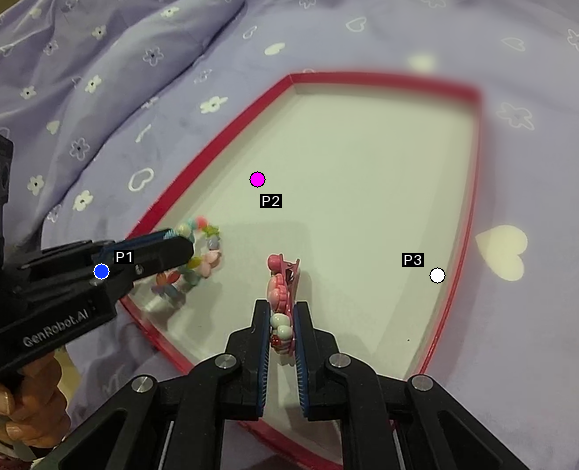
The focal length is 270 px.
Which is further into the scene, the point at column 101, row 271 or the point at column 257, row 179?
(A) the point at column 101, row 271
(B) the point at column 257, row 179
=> B
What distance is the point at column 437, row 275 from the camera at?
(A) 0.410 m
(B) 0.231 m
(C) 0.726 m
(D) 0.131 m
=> D
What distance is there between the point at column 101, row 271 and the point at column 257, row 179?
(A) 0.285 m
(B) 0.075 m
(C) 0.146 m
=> C
